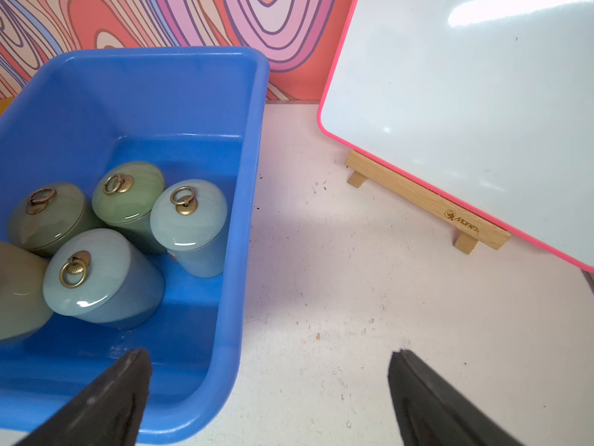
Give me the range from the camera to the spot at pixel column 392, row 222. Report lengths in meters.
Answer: 0.362 meters
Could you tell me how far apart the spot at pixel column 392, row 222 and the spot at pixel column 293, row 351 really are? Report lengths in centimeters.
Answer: 20.8 centimeters
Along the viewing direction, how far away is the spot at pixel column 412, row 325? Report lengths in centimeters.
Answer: 29.7 centimeters
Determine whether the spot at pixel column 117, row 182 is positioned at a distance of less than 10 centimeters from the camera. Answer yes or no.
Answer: no
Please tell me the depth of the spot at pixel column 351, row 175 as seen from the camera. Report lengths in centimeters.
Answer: 38.4 centimeters
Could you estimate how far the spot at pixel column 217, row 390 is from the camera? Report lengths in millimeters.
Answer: 152 millimeters
